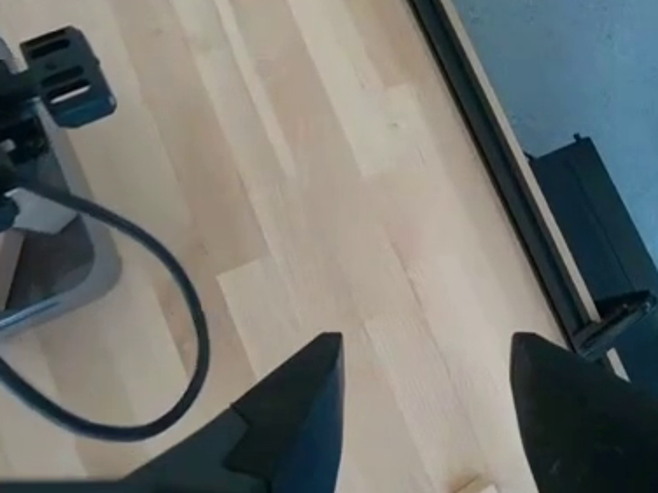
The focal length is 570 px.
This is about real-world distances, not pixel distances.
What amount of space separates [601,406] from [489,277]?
1.332 ft

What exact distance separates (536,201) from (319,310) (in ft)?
0.65

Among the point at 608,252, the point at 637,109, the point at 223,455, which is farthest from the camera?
the point at 637,109

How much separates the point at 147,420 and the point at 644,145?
4.439 feet

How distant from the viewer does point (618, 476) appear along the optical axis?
2.48 inches

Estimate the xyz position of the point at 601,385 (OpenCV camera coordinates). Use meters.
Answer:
(0.038, 0.019, 0.075)

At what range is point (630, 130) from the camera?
135.1cm

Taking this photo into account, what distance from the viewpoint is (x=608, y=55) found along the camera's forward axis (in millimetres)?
1382

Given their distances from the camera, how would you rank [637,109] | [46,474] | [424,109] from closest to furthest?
[46,474] < [424,109] < [637,109]

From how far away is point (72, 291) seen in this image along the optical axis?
0.40m

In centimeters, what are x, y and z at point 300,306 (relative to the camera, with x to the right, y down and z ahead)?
(-2.2, 4.8, 45.2)

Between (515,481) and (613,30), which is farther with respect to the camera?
(613,30)

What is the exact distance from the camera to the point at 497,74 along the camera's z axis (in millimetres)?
1353

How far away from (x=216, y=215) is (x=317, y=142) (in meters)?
0.10

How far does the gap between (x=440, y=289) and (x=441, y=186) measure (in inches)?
3.46

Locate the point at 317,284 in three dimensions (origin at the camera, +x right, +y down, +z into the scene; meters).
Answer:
(-0.008, 0.030, 0.456)

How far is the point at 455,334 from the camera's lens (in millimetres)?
452

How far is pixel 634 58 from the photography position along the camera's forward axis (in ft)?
4.54

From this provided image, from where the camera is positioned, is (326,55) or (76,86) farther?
(326,55)

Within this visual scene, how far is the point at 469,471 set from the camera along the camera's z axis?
432mm

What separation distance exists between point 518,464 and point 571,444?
0.41 m

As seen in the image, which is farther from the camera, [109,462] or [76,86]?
[109,462]

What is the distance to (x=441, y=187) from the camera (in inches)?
18.65
